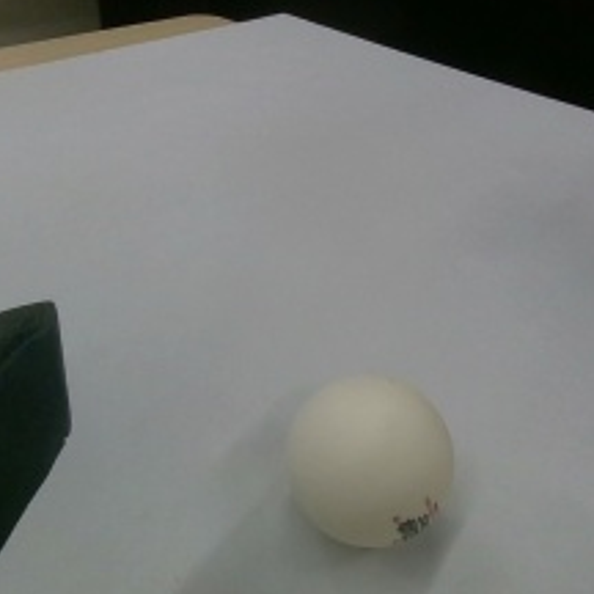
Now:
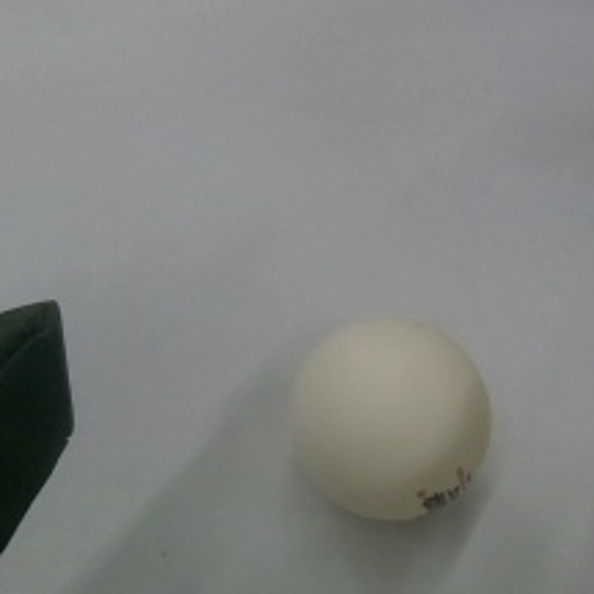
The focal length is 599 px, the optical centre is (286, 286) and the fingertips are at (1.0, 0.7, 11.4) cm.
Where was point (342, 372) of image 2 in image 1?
[328, 419]
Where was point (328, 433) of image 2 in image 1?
[318, 468]
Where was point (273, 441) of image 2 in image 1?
[269, 484]
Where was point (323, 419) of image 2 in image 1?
[313, 457]
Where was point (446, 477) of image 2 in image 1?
[417, 505]
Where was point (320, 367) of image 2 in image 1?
[308, 418]
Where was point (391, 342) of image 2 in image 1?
[370, 393]
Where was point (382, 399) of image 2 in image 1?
[363, 438]
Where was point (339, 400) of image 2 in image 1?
[327, 440]
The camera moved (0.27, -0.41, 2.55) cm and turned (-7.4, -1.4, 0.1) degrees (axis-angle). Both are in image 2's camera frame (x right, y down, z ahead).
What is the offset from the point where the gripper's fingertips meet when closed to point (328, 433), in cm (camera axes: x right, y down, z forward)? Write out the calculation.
In image 1: (318, 468)
Lens distortion: small
With the camera's turn undone = (318, 468) rotated by (7.4, 1.4, -0.1) degrees = (332, 386)
Parallax in y = 386 - 433 = -47 px
Pixels from centre = 386 - 286 = 100 px
Depth = (focal length * move down - pixels from centre * move ahead) / parallax = (599 * (-0.41) - 100 * 2.55) / (-47) = (-245.59 - 255) / (-47) = -500.59 / (-47) = 10.7 cm
Right of the camera = (x - centre x) * depth / focal length = (328 - 286) * 10.7 / 599 = 0.8 cm
Down from the camera = (y - centre y) * depth / focal length = (433 - 286) * 10.7 / 599 = 2.6 cm
Offset = (right, down, depth) - fingertips = (0.8, 2.6, 10.7) - (1.0, 0.7, 11.4) = (-0.2, 1.9, -0.7) cm
Between the fingers? maybe
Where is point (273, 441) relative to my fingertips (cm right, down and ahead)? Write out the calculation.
In image 1: (269, 484)
Lens distortion: small
With the camera's turn undone = (269, 484) rotated by (7.4, 1.4, -0.1) degrees = (284, 401)
Parallax in y = 401 - 441 = -40 px
Pixels from centre = 401 - 286 = 115 px
Depth = (focal length * move down - pixels from centre * move ahead) / parallax = (599 * (-0.41) - 115 * 2.55) / (-40) = (-245.59 - 293.25) / (-40) = -538.84 / (-40) = 13.5 cm
Right of the camera = (x - centre x) * depth / focal length = (273 - 286) * 13.5 / 599 = -0.3 cm
Down from the camera = (y - centre y) * depth / focal length = (441 - 286) * 13.5 / 599 = 3.5 cm
Offset = (right, down, depth) - fingertips = (-0.3, 3.5, 13.5) - (1.0, 0.7, 11.4) = (-1.3, 2.8, 2.1) cm
Between the fingers? no
